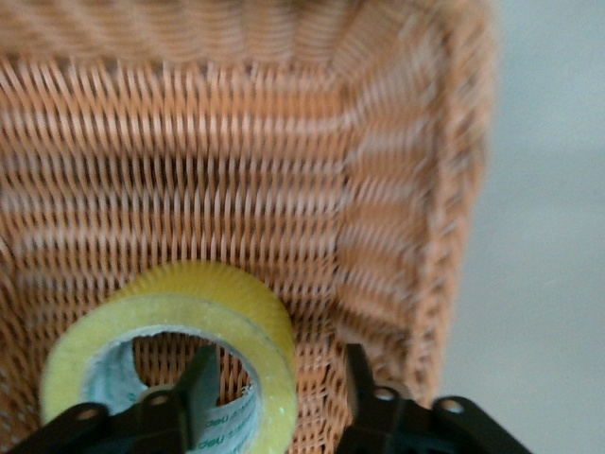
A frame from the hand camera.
| sideways move to the basket at 295,142 | right 0.006m |
| sideways move to the tape at 209,300 | left 0.029m |
| the basket at 295,142 offset from fingertips along pointing direction | 0.025m |
| vertical aim offset for the tape at 209,300, gripper frame | up 0.031m |
